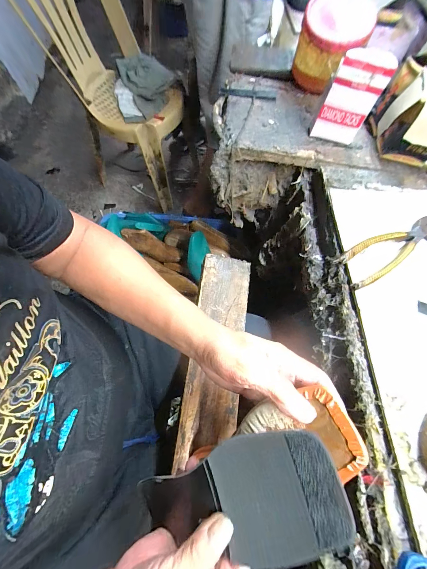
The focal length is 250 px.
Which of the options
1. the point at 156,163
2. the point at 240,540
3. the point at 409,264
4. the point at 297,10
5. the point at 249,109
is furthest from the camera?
the point at 156,163

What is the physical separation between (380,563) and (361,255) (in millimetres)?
319

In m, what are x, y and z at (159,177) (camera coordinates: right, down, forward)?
(-0.232, -0.464, 1.073)

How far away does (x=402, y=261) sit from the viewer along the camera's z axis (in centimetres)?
32.0

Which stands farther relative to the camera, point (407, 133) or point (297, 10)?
point (297, 10)

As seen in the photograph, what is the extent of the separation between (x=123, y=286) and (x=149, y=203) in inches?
40.84

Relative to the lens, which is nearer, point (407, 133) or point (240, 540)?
point (240, 540)

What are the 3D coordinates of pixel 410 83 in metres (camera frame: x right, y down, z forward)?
(0.304, -0.311, 0.382)

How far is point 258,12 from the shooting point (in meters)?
0.59

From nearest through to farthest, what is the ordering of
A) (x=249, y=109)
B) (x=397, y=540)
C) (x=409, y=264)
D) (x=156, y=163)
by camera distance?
(x=397, y=540) < (x=409, y=264) < (x=249, y=109) < (x=156, y=163)

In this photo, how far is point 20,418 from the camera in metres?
0.21

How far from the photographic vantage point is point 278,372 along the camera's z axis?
0.797ft

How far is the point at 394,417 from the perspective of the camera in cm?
25.7

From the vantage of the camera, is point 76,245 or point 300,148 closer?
point 76,245

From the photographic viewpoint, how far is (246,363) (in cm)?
23.2

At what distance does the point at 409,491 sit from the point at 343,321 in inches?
6.70

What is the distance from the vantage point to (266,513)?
0.19 metres

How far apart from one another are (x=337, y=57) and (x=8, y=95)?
165.7 centimetres

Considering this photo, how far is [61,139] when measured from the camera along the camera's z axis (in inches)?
54.25

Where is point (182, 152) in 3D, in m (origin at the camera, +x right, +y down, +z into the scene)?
(-0.173, -0.725, 1.361)

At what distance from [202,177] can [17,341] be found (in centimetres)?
121.6

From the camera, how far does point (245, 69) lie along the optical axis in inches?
20.25

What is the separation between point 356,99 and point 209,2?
1.818ft
